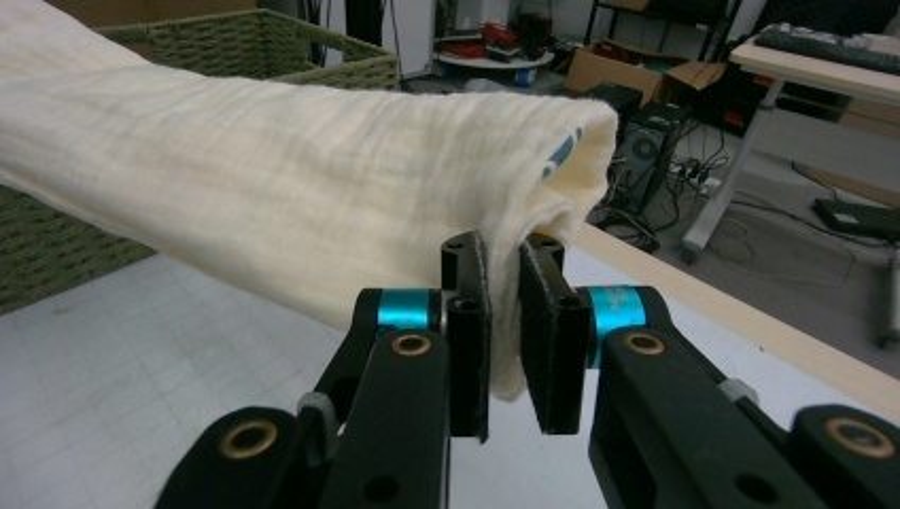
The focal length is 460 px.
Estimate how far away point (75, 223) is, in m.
0.323
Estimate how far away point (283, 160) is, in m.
0.138
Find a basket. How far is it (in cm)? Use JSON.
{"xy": [257, 45], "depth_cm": 61.2}
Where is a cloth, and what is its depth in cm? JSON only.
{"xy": [304, 187], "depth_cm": 13.3}
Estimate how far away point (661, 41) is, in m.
2.837
